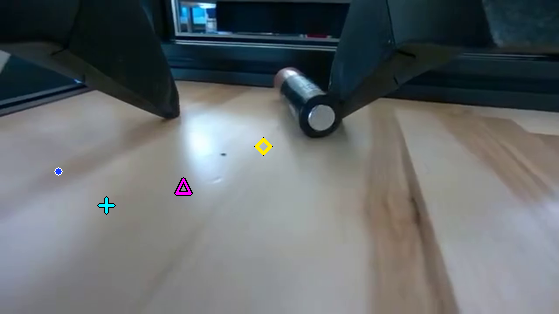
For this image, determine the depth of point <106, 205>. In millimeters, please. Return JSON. {"answer_mm": 65}
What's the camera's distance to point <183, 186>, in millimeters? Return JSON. {"answer_mm": 73}
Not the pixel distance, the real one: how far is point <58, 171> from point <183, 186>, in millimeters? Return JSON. {"answer_mm": 38}
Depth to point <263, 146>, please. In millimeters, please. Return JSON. {"answer_mm": 94}
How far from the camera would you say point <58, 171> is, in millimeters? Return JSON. {"answer_mm": 79}
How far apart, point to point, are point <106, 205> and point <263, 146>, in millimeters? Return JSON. {"answer_mm": 48}
